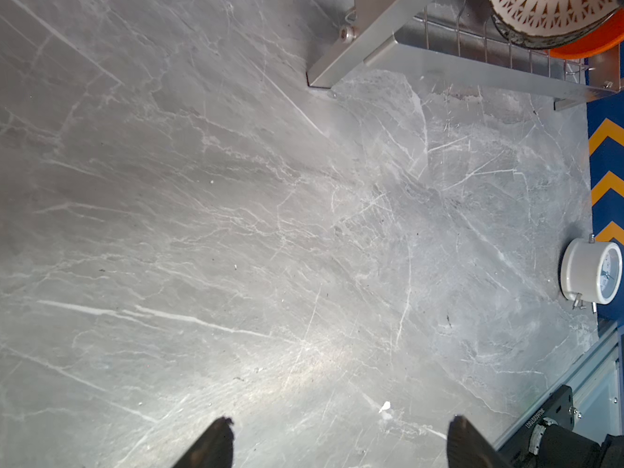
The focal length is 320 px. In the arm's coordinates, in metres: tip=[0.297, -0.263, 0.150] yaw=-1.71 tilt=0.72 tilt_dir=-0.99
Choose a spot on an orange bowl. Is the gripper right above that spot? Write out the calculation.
Orange bowl: pixel (619, 26)
Spot straight below the gripper: (230, 336)
Error right in the image ≈ 0.329 m
Error up in the image ≈ 0.249 m
Image right, in the arm's axes = (cos(yaw), sin(yaw)) = (cos(-1.71), sin(-1.71)) = (-0.139, -0.990)
Image up, in the arm's axes = (-sin(yaw), cos(yaw)) = (0.990, -0.139)
Move = error right × image right + error up × image up = 0.329 × (-0.139, -0.990) + 0.249 × (0.990, -0.139) = (0.201, -0.360) m
Target = tip + move = (0.297, -0.263) + (0.201, -0.360) = (0.498, -0.623) m
Distance to move = √(0.201² + (-0.360)²) = 0.412 m
Lined up (within 0.02 m)? 0.412 ≥ 0.02, so no
